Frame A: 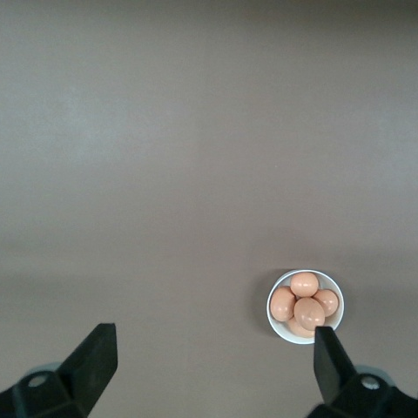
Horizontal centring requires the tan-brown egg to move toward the left.
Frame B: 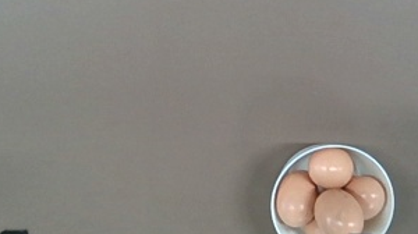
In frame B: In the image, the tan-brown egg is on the right.
